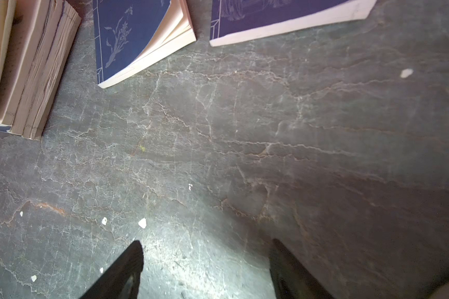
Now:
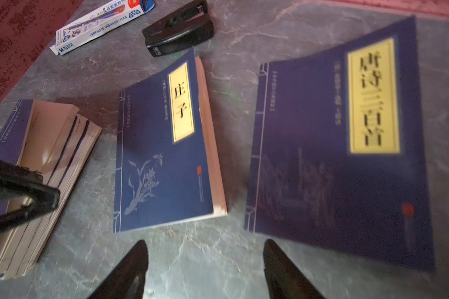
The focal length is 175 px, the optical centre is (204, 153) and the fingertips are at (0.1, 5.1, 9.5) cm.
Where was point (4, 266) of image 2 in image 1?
[9, 119]
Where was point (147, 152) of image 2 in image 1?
[118, 10]
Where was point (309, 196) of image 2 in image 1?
out of view
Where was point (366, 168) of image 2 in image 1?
out of view
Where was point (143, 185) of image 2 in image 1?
[119, 39]
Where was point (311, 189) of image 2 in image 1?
out of view
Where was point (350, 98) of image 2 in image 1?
out of view
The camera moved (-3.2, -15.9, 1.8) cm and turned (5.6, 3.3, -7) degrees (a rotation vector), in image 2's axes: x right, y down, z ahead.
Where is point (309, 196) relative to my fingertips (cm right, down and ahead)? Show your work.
Match in image 1: out of view, so can't triangulate
Estimated depth ≈ 16.5 cm
Right of the camera ≈ 9.9 cm
Down from the camera ≈ 3.8 cm
From the fingertips = (right, down, depth) - fingertips = (9.9, 3.8, 16.5) - (0.1, 5.1, 9.5) = (9.8, -1.3, 7.0) cm
Is that point where the fingertips would close? no
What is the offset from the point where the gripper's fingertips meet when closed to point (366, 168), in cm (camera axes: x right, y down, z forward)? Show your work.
Match in image 1: out of view, so can't triangulate
Estimated depth ≈ 15.2 cm
Right of the camera = (x - centre x) × depth / focal length = (366 - 204) × 15.2 / 175 = 14.1 cm
Down from the camera = (y - centre y) × depth / focal length = (168 - 153) × 15.2 / 175 = 1.3 cm
From the fingertips = (right, down, depth) - fingertips = (14.1, 1.3, 15.2) - (0.1, 5.1, 9.5) = (14.0, -3.8, 5.7) cm
Is that point where the fingertips would close? no
